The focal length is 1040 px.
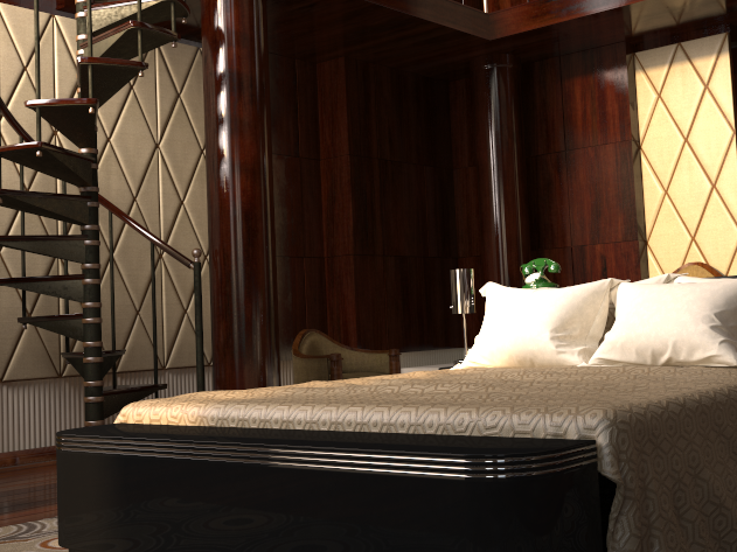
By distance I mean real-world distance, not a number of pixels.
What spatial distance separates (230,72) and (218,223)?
0.69 meters

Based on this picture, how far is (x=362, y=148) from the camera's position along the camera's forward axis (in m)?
6.37

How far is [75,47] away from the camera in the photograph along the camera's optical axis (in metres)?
5.16

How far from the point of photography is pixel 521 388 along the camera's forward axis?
2.36 metres

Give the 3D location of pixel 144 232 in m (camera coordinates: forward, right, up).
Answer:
(4.90, -1.05, 0.20)

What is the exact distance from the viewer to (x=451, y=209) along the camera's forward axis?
23.0 feet

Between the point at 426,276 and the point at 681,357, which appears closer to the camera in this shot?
the point at 681,357

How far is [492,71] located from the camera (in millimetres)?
6402

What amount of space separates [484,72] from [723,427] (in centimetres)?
458

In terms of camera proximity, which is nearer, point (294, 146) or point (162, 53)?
point (162, 53)

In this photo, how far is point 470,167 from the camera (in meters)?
6.96

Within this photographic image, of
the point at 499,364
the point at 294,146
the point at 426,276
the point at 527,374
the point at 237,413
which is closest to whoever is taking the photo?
the point at 237,413

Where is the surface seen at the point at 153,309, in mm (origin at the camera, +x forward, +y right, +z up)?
(4888, -1001, -157)

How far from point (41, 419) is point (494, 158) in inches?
121

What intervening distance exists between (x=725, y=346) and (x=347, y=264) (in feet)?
11.9

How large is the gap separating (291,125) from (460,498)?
15.6 feet

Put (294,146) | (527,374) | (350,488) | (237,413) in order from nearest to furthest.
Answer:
(350,488)
(237,413)
(527,374)
(294,146)

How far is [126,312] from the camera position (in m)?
5.29

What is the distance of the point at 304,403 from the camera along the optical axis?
2.36 meters

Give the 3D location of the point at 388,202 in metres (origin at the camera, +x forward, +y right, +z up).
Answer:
(6.51, 0.13, 0.46)

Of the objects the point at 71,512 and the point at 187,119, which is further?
the point at 187,119

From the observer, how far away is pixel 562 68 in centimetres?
649

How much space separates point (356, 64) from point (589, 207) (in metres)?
1.69
